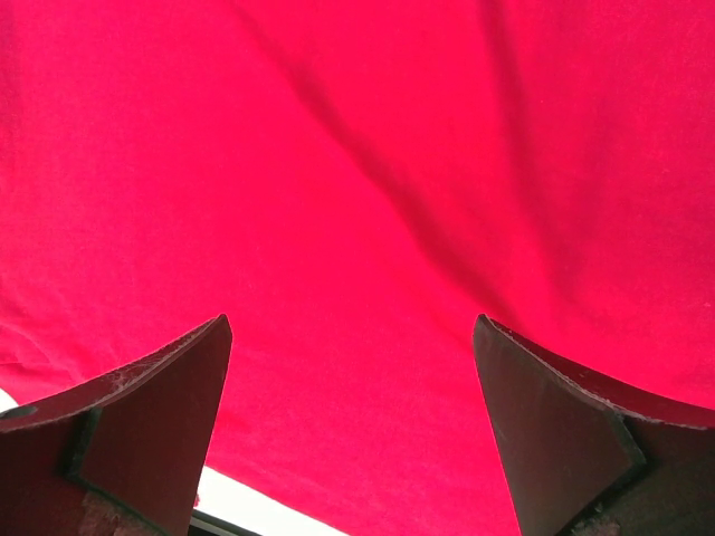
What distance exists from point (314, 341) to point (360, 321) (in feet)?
0.109

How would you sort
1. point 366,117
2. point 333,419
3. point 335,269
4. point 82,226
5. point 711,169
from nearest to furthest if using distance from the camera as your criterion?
1. point 711,169
2. point 366,117
3. point 335,269
4. point 333,419
5. point 82,226

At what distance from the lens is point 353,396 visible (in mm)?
260

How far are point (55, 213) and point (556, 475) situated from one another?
1.158 feet

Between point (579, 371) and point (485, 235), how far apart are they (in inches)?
4.79

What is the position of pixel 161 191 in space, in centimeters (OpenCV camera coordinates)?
(-12.2, -4.9, 27.4)

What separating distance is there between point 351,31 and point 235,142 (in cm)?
8.7

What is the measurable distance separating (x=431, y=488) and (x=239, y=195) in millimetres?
205

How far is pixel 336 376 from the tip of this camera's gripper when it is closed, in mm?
120

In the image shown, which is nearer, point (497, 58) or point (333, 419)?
point (497, 58)

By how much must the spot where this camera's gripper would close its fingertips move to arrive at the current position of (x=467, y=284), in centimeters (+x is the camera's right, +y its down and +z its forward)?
(5.8, -1.3, 7.1)

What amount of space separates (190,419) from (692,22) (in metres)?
0.224

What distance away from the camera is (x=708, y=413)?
7.2cm

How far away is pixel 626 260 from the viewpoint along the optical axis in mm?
193

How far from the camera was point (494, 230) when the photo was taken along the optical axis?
0.685ft

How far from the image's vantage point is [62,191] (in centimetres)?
30.6

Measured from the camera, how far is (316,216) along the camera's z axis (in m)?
0.240

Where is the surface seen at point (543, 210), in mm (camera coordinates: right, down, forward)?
(86, -27, 199)

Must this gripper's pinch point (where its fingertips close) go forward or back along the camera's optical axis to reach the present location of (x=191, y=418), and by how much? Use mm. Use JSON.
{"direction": "back", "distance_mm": 34}

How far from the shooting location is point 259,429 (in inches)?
11.50

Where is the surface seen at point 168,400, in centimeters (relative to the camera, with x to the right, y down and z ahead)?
(-4.4, 3.1, 10.1)

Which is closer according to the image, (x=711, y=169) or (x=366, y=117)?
(x=711, y=169)

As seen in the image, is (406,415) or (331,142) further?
(406,415)

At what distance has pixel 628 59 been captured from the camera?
0.174 meters

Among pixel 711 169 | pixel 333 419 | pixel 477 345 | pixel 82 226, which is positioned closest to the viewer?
pixel 477 345

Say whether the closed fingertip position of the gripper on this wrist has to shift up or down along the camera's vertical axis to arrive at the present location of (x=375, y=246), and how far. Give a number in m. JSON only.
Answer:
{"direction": "up", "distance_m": 0.033}

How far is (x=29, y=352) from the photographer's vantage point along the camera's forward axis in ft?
1.181
